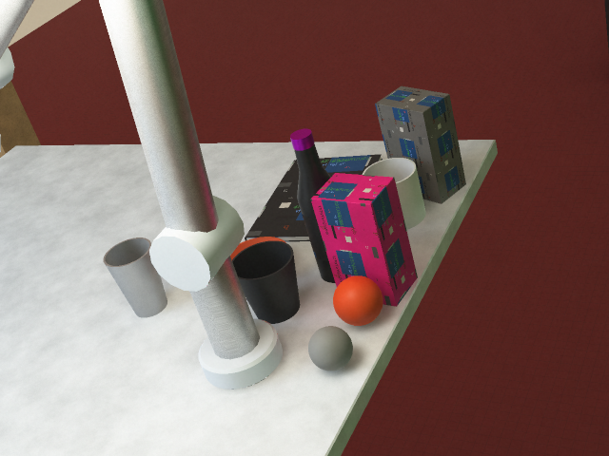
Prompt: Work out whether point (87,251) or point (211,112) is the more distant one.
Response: That's point (211,112).

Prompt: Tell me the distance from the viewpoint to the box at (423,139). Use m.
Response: It's roughly 1.3 m from the lens.

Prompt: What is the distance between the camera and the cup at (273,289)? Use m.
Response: Depth: 1.2 m.

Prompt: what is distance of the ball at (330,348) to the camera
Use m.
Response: It's about 1.1 m away.

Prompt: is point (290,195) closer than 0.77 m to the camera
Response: Nope.

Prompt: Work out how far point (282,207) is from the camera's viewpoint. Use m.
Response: Roughly 1.5 m from the viewpoint.

